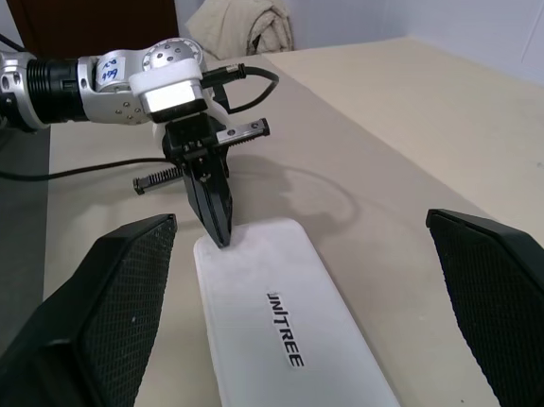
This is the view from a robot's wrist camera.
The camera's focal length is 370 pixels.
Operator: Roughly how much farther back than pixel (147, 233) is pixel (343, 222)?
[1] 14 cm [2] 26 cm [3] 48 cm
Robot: 2
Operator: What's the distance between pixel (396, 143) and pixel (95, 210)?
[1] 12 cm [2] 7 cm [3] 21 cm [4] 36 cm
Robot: 4
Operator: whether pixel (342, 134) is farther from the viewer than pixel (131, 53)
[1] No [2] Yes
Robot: 2
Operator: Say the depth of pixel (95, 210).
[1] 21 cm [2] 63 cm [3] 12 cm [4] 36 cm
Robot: 4
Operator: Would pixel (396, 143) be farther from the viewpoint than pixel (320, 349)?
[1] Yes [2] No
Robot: 1
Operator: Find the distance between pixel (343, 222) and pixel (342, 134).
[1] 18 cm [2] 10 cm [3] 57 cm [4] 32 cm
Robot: 1
